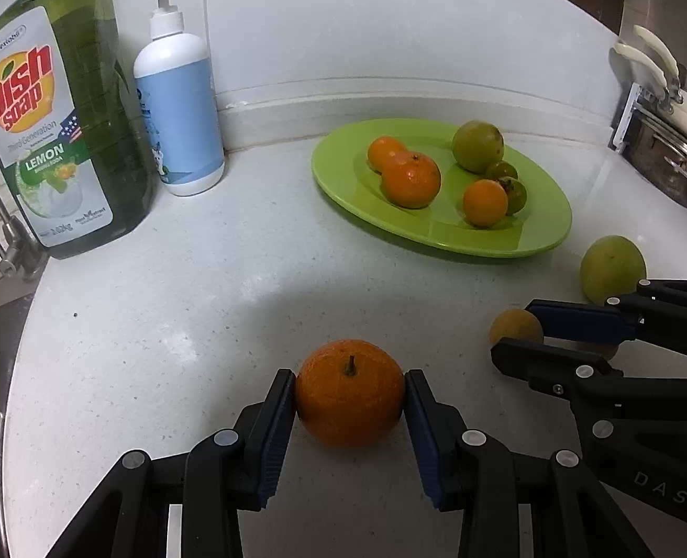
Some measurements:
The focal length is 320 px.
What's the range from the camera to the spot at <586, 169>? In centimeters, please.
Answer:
33.8cm.
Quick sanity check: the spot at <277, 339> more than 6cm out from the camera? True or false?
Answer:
True.
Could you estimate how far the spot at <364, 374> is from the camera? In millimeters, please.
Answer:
99mm.
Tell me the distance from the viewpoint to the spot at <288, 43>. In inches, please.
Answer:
9.9in.
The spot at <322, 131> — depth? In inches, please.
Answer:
12.6in.
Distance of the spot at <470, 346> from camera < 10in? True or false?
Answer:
True.
